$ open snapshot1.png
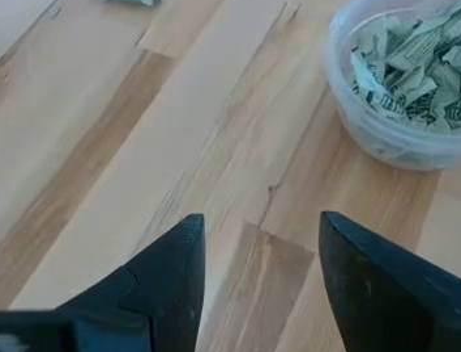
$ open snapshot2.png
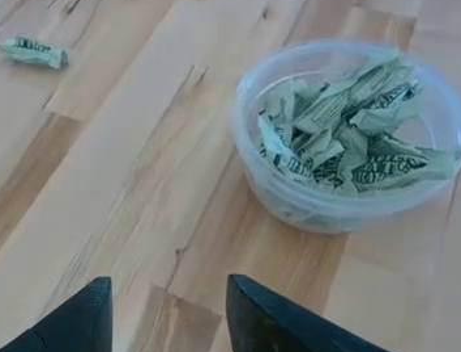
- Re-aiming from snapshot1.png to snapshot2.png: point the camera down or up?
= up
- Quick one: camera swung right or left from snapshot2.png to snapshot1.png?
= left
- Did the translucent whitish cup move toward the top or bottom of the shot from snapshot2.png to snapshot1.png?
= top
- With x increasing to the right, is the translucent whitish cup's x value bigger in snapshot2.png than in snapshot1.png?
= no
